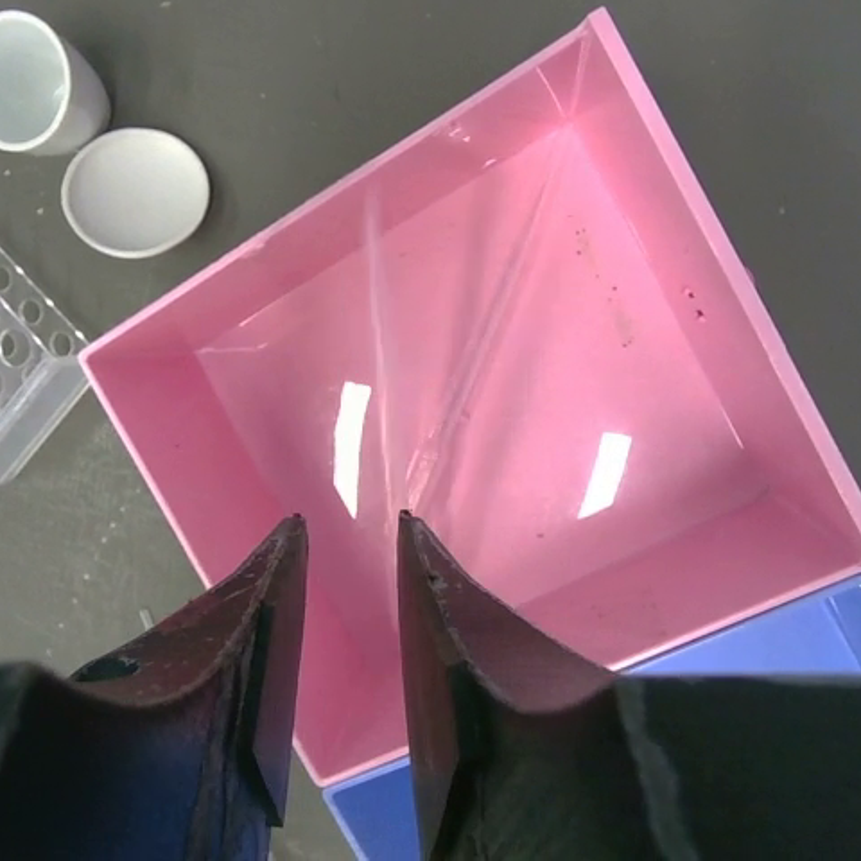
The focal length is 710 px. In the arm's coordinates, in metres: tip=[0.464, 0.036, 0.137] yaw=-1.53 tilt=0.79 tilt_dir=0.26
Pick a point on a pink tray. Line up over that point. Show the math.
Pink tray: pixel (506, 336)
Going straight down, the gripper lands at: (422, 460)
Error right in the image ≈ 0.029 m
Error up in the image ≈ 0.045 m
Image right, in the arm's axes = (cos(yaw), sin(yaw)) = (cos(-1.53), sin(-1.53)) = (0.041, -0.999)
Image up, in the arm's axes = (-sin(yaw), cos(yaw)) = (0.999, 0.041)
Move = error right · image right + error up · image up = 0.029 · (0.041, -0.999) + 0.045 · (0.999, 0.041) = (0.046, -0.027) m
Target = tip + move = (0.464, 0.036) + (0.046, -0.027) = (0.510, 0.009) m
Length of the move = √(0.046² + (-0.027)²) = 0.053 m
Lined up already (within 0.02 m)? 0.053 ≥ 0.02, so no
